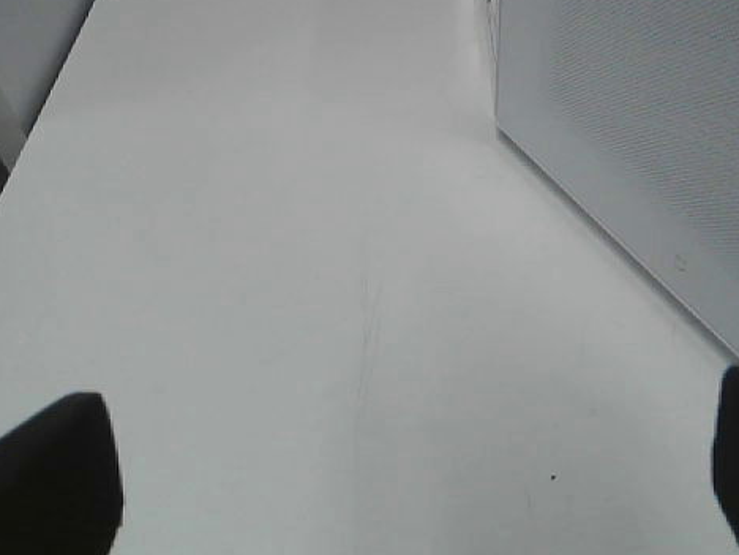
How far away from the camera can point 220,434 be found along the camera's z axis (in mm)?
417

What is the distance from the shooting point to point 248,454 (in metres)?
0.407

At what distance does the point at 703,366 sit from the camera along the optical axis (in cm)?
41.2

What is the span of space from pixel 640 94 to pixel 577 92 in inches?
2.31

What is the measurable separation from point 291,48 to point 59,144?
0.192 metres

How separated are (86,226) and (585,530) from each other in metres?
0.361

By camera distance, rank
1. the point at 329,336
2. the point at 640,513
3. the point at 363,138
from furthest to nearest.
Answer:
the point at 363,138 > the point at 329,336 > the point at 640,513

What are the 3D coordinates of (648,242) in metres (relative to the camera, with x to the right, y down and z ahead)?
(0.159, -0.020, 0.437)

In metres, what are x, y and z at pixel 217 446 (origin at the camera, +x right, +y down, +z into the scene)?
(-0.078, 0.087, 0.412)

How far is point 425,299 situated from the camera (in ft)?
1.506

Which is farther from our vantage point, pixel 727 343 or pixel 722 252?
pixel 727 343

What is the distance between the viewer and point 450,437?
40.1 centimetres

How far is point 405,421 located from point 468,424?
0.033 m

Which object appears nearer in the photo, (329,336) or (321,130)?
(329,336)

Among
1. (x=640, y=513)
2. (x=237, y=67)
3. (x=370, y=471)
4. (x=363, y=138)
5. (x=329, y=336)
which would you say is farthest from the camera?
(x=237, y=67)

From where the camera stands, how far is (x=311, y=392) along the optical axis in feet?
1.399

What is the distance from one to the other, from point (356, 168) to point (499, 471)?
0.785 feet

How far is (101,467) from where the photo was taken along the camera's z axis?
4.71 inches

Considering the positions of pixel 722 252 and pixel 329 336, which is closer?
pixel 722 252

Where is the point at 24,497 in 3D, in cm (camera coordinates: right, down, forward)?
(-4.1, 2.6, 9.9)

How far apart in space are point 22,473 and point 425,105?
506mm

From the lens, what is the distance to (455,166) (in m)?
0.528

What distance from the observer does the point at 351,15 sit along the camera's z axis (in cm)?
65.8
